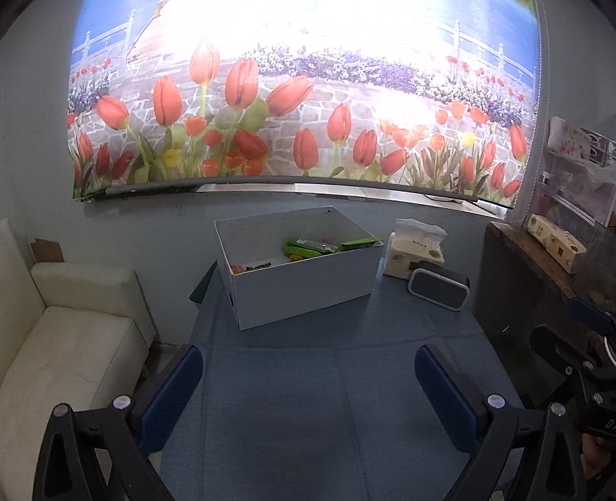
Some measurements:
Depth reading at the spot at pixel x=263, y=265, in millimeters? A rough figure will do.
580 mm
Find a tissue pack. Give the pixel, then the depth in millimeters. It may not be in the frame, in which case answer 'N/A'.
x=416, y=254, 550 mm
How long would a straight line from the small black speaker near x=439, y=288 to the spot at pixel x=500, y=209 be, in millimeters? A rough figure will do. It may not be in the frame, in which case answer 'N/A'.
548 mm
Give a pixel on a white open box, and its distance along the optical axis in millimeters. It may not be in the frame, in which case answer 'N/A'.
x=307, y=281, 432 mm
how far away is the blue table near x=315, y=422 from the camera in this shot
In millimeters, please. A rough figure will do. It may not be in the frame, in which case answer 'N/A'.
287 mm
